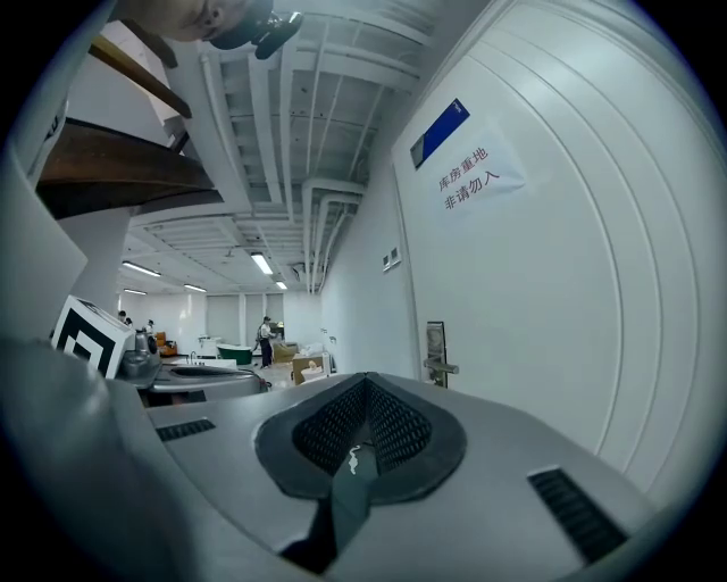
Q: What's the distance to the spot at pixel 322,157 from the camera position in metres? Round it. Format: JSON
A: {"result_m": 1.3}
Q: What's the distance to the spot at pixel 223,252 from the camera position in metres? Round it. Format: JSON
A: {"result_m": 2.5}
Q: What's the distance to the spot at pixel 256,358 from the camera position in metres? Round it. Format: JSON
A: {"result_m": 4.5}
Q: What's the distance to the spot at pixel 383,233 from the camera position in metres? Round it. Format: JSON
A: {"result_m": 1.1}
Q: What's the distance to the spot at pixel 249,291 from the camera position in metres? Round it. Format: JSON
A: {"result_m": 4.1}
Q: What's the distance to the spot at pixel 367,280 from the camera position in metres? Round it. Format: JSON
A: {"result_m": 1.4}
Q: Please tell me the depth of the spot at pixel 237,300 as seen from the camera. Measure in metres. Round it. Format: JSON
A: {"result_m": 3.9}
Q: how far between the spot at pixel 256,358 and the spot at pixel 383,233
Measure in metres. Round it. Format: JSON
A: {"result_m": 5.5}
